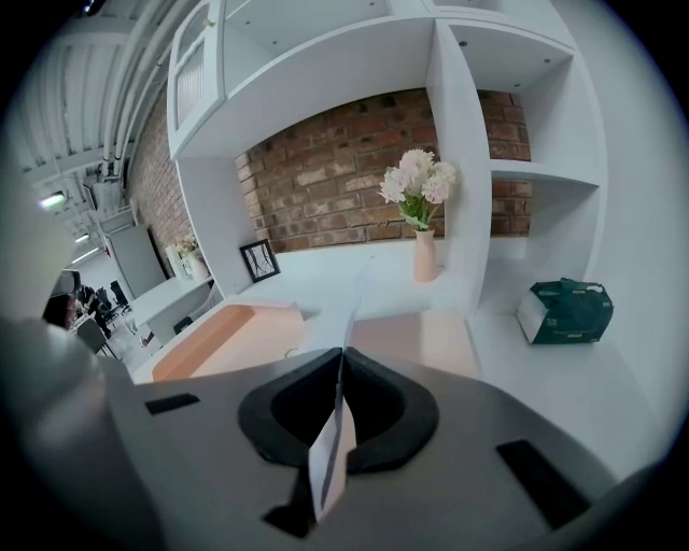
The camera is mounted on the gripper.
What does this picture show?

A gripper with black fingertips holds a thin, pale, sheet-like item in front of a white desk with shelves, with a vase of flowers, a small black-framed picture and a dark green package on it.

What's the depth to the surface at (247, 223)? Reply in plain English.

It's 59.9 cm away.

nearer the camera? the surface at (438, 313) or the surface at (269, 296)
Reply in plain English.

the surface at (438, 313)

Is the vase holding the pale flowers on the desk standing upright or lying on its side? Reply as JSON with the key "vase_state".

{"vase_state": "upright"}

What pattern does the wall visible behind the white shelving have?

It has a brick pattern in reddish-brown tones with lighter mortar lines.

